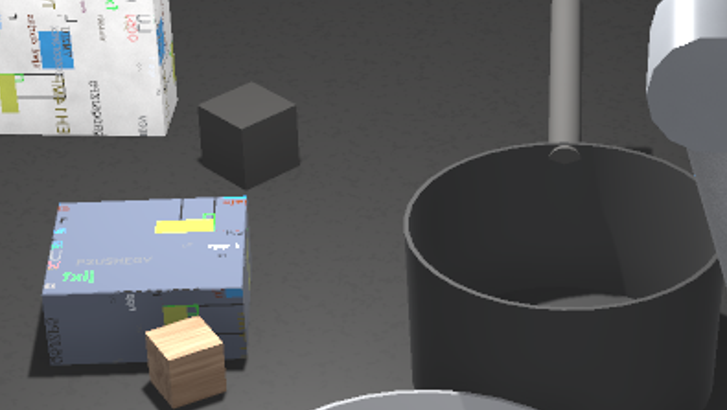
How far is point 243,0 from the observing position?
192.8 cm

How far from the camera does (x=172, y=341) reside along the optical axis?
1.411 m

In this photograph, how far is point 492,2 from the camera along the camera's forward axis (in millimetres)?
1906

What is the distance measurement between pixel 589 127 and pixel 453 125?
10.5 centimetres

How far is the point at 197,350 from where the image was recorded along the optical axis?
4.599 ft

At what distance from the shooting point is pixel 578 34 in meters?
1.555

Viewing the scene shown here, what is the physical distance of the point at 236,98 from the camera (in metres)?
1.661

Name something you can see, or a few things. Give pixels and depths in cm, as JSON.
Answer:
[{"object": "block", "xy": [186, 361], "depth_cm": 140.0}, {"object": "box", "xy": [146, 276], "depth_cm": 144.3}, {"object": "cube", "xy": [249, 135], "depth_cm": 162.8}, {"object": "pot", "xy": [567, 254], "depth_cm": 150.1}]

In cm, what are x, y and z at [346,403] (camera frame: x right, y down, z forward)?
(-1.0, 12.1, 133.7)

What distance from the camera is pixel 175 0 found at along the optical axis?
1.933 metres

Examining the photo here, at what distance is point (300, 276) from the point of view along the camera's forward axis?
154.3 cm

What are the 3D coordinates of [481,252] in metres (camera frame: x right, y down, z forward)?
(0.079, 0.032, 1.486)
